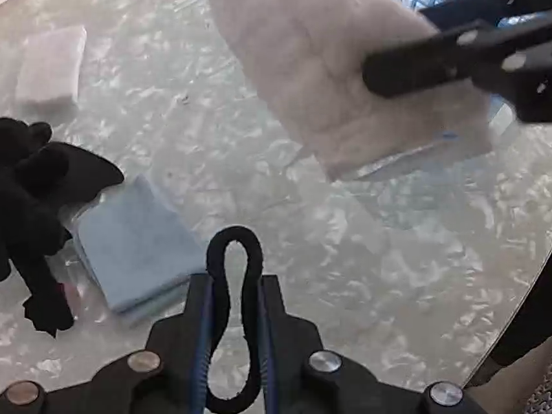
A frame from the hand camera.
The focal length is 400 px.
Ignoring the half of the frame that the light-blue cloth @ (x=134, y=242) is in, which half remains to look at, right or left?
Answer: Right
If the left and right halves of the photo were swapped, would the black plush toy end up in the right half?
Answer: Yes
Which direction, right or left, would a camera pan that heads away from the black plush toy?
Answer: Right
